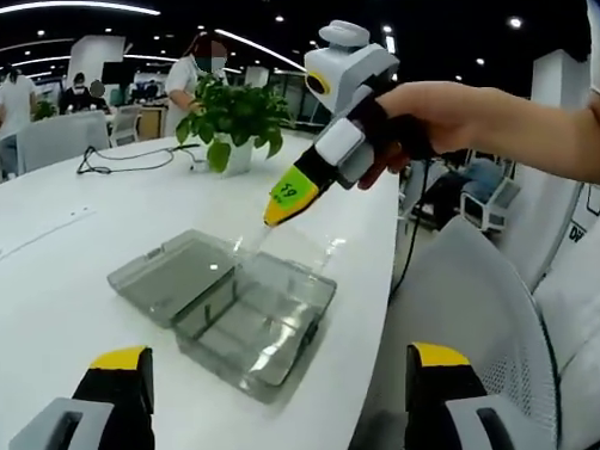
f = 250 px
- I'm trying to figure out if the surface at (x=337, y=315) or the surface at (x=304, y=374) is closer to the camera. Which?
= surface at (x=304, y=374)
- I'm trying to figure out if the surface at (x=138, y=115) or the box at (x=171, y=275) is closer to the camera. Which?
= box at (x=171, y=275)
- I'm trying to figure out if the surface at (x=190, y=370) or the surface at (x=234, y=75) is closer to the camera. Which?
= surface at (x=190, y=370)
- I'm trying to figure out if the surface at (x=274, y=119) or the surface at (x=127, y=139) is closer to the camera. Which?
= surface at (x=274, y=119)
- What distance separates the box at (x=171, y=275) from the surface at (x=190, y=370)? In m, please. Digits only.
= 0.124
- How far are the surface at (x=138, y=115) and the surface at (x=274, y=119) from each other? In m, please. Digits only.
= 2.686
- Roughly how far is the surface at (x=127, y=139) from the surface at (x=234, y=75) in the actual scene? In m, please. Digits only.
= 3.505
